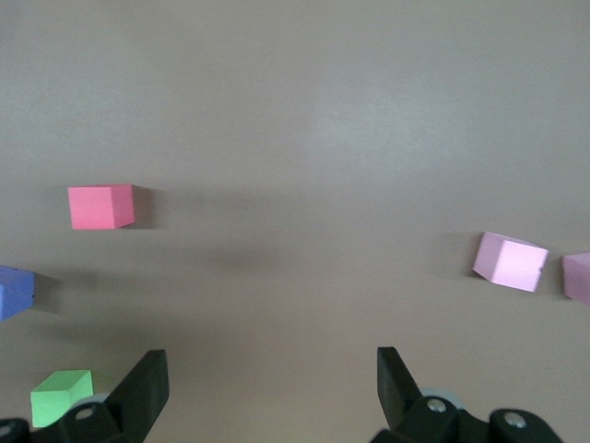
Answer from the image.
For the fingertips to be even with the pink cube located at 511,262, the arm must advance 31.4 centimeters.
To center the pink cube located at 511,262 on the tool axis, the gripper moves 30.5 centimeters right and 3.1 centimeters down.
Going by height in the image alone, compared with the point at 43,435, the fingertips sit higher.
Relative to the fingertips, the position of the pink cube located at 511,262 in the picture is higher.
